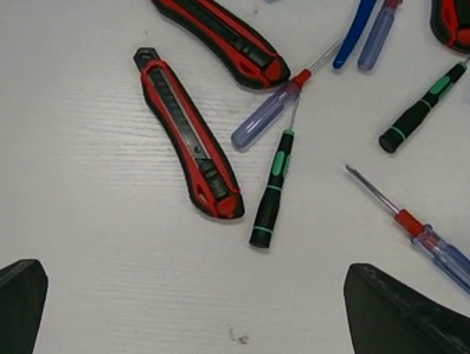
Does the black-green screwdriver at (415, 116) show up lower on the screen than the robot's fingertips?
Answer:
No.
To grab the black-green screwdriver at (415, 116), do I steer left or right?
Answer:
Right, I think.
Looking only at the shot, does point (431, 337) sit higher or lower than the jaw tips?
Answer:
Point (431, 337) is lower in the shot.
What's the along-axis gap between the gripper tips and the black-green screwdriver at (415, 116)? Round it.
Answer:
Roughly 25 cm ahead of the tips.
